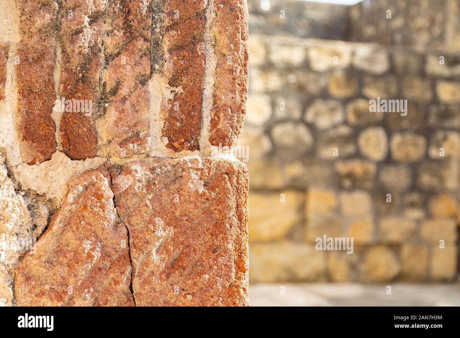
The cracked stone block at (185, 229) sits 37 in from the camera.
